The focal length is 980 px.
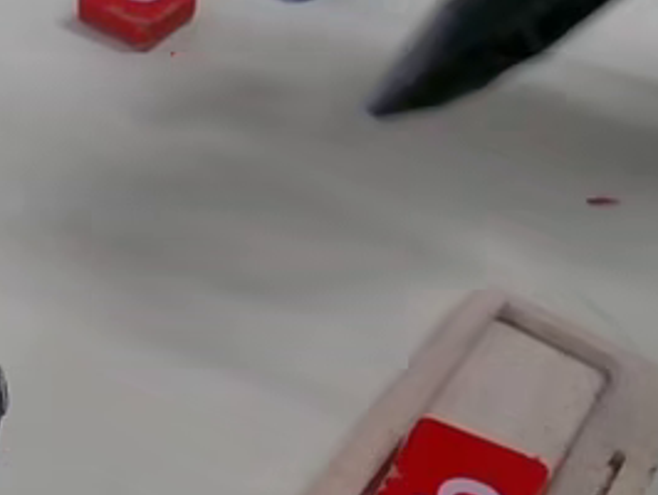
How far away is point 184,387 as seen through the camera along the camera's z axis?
0.752 ft

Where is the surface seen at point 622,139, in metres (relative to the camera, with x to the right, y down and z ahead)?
(0.093, -0.033, 0.321)

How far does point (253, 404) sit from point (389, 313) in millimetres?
47

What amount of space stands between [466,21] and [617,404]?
101mm

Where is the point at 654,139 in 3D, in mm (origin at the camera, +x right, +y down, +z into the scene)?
(103, -34, 324)

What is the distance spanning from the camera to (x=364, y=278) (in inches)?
10.38

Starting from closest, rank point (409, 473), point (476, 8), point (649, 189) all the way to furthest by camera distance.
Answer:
1. point (409, 473)
2. point (476, 8)
3. point (649, 189)

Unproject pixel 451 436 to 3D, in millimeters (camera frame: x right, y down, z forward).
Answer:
(27, 43, 218)

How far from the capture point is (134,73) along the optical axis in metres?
0.319

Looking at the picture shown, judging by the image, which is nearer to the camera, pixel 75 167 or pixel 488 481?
pixel 488 481

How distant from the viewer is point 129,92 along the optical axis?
1.019 feet

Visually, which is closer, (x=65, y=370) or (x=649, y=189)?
(x=65, y=370)

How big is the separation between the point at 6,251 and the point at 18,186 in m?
0.027

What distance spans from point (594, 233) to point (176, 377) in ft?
0.426

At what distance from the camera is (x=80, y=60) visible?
320mm

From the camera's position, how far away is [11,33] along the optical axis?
0.326 metres

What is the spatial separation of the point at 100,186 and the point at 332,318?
0.257 ft

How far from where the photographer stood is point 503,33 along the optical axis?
24.8 centimetres

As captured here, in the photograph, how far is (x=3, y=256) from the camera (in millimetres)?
250

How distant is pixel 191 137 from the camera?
11.70 inches

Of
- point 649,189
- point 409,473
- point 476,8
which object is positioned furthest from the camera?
point 649,189
